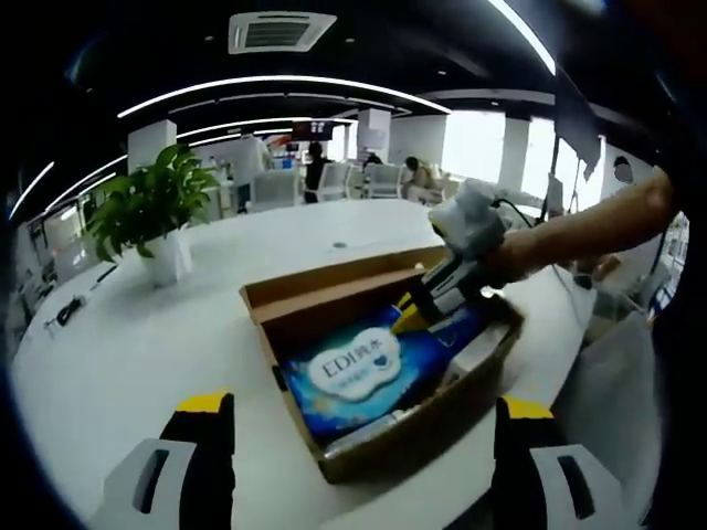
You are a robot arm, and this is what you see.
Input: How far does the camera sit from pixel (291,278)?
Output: 38.6cm or so.
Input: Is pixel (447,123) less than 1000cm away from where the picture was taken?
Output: Yes.
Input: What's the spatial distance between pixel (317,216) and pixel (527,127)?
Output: I'd say 459.3cm.
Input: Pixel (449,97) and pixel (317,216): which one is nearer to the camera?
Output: I'd say pixel (317,216).
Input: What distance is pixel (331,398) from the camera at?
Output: The camera is 21.7cm from pixel (331,398).
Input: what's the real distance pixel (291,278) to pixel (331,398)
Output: About 23.2cm.
